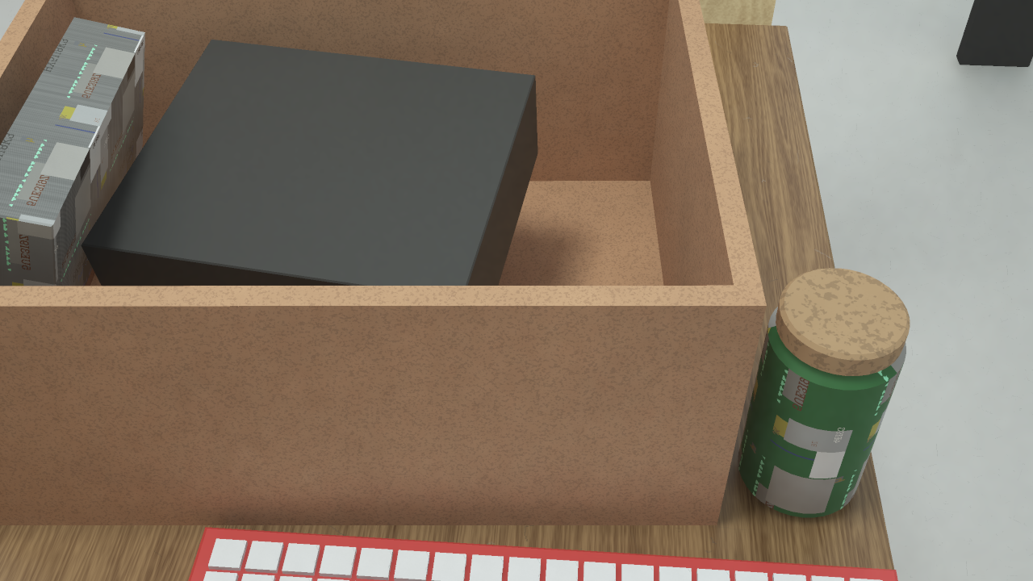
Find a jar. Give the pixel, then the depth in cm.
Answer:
[821, 390], 51.7 cm

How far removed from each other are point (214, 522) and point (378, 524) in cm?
8.9

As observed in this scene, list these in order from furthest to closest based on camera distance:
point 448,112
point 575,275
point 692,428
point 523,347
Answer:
point 575,275, point 448,112, point 692,428, point 523,347

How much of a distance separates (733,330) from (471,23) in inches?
12.37

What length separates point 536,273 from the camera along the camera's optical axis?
0.725 m

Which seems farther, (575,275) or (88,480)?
(575,275)

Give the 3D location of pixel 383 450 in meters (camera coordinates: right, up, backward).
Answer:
(-0.066, -0.080, -0.545)

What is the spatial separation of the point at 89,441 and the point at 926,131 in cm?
204.1

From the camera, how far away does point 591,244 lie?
0.745 metres

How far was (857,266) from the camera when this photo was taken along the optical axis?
1964 millimetres

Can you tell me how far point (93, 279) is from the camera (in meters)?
0.723

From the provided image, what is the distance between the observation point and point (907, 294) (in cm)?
191.3

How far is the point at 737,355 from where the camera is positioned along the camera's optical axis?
0.494m

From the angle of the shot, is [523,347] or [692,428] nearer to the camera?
[523,347]

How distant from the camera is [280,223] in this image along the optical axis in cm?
56.6

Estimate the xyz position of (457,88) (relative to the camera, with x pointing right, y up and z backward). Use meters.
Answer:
(-0.034, 0.116, -0.630)

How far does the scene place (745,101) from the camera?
0.866 meters

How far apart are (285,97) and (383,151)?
0.077 metres
